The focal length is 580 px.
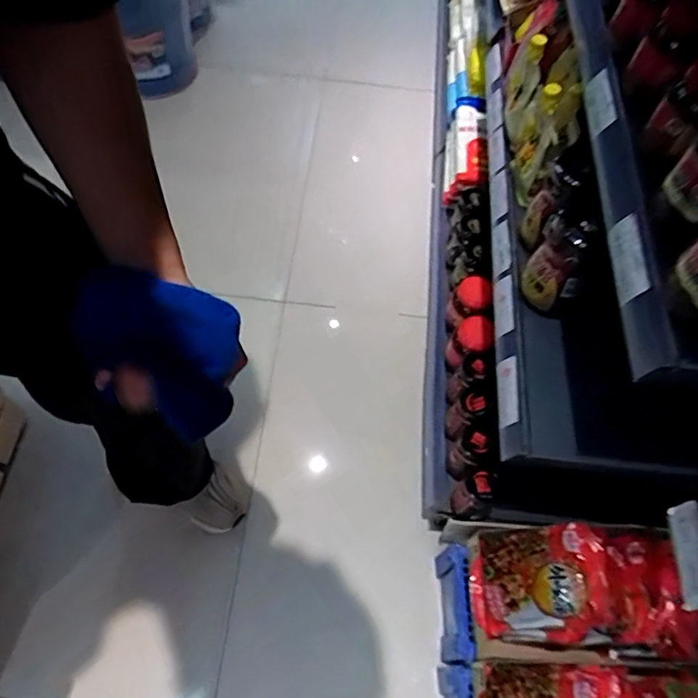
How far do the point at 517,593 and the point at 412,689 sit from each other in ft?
0.98

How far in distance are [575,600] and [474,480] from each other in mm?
210

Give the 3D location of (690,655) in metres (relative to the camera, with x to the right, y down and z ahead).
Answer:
(0.440, 0.395, 0.751)

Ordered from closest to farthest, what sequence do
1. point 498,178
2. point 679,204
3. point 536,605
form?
point 679,204 → point 536,605 → point 498,178

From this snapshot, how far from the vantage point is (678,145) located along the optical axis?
26.22 inches

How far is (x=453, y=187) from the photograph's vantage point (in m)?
1.36

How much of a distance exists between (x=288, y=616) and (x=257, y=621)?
0.06 meters

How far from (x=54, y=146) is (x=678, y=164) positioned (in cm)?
62.5

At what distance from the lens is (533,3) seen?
1.33m

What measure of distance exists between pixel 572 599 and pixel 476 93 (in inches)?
51.29

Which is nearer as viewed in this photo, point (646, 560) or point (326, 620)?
point (646, 560)

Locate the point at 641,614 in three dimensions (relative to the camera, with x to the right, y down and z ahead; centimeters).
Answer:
(38.4, 34.9, 76.6)

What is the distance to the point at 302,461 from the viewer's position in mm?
2513

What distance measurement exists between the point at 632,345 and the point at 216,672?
82.4cm

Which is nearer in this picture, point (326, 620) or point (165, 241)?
point (165, 241)

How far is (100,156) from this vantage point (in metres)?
0.45

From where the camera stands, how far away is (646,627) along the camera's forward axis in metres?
0.75

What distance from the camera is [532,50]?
106.2 centimetres

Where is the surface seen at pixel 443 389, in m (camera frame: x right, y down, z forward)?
(0.180, 0.078, 1.104)

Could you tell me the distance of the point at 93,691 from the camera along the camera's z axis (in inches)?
36.38

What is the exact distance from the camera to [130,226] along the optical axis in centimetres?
46.9

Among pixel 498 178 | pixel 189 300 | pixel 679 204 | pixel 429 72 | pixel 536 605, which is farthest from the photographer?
pixel 429 72

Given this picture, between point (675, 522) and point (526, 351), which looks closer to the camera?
point (675, 522)
